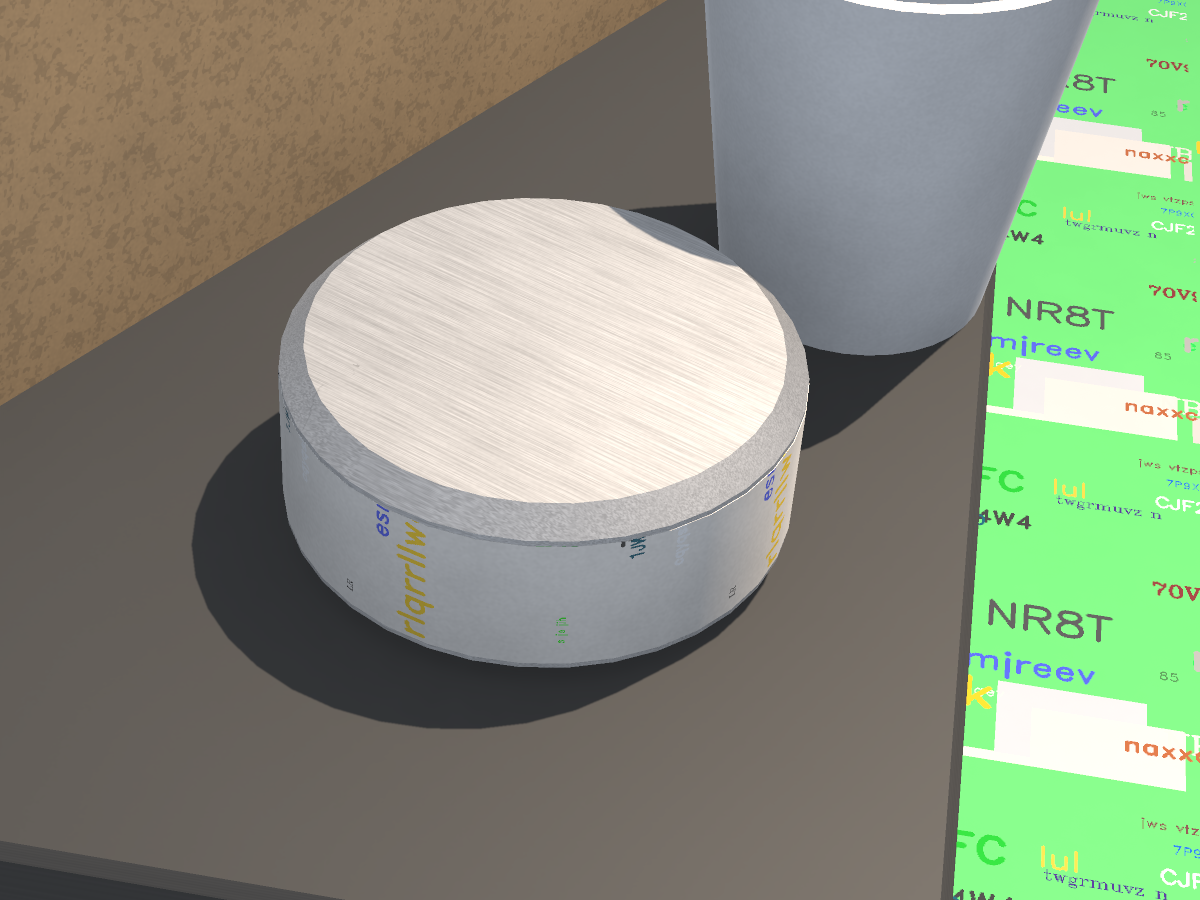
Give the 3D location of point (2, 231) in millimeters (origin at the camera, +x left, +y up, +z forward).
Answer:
(99, 36, 394)

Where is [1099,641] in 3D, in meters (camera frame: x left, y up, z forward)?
(-0.298, -0.114, 1.425)

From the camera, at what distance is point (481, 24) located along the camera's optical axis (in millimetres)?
476

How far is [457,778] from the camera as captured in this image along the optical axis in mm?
357

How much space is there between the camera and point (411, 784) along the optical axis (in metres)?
0.35

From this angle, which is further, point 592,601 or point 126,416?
point 126,416

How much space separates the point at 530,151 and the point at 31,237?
117 mm

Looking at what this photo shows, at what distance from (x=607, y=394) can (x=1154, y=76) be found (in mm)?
1621

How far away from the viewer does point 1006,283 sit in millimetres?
1686

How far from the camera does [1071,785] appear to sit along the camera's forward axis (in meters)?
1.34

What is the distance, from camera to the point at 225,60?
419mm

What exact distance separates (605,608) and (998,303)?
134.1 cm

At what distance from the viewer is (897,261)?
0.42 meters

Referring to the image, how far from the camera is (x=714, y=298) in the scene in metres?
0.39

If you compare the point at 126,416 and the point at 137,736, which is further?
the point at 126,416

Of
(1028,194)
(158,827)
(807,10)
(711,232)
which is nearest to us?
(158,827)

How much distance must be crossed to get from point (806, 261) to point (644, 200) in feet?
0.19
